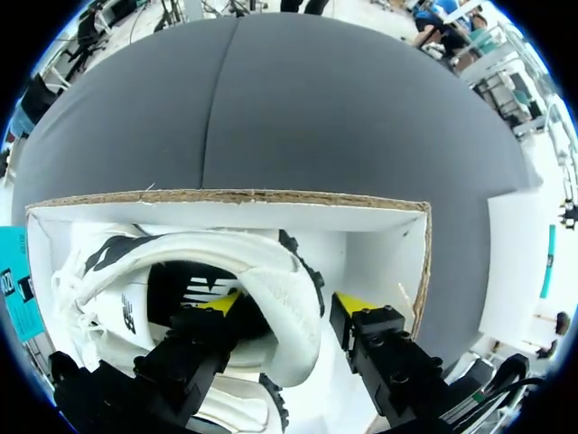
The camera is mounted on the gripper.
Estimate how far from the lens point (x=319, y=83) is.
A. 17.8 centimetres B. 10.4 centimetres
A
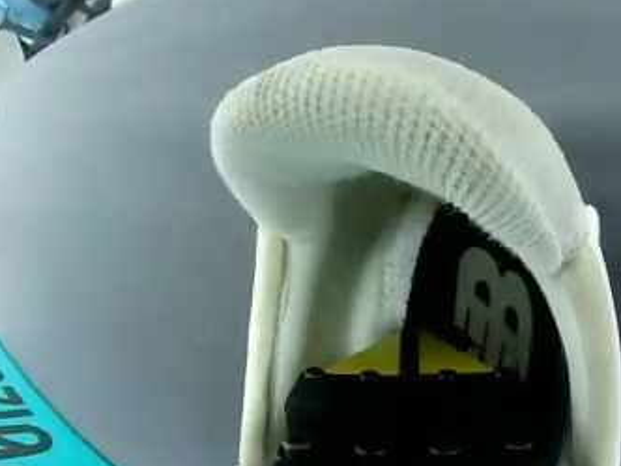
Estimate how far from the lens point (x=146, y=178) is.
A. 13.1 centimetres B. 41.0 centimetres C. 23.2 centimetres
C
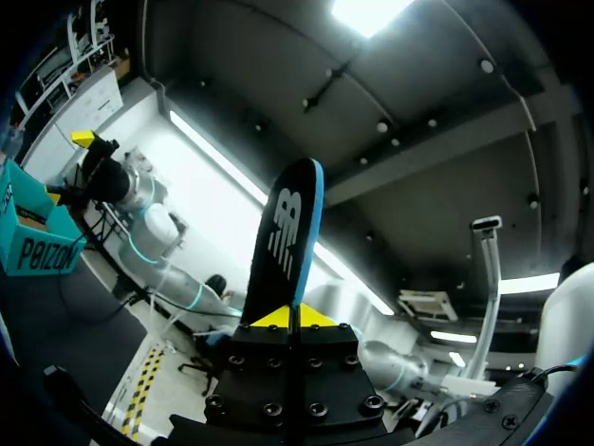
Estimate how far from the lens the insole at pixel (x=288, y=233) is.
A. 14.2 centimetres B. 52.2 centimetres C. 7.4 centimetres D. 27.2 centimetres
A
